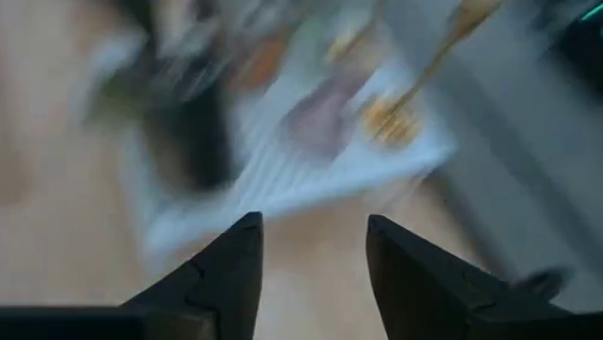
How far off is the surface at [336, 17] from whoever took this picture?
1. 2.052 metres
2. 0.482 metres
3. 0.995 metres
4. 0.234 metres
2
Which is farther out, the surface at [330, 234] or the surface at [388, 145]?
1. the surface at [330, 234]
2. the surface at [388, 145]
1
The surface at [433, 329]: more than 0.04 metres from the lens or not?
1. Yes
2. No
1
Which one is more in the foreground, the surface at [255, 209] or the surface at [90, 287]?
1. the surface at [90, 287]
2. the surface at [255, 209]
2
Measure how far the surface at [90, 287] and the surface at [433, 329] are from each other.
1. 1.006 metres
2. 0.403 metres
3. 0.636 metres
2
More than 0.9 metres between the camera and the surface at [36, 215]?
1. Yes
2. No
2
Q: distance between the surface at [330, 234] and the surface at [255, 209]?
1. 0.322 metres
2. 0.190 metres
2
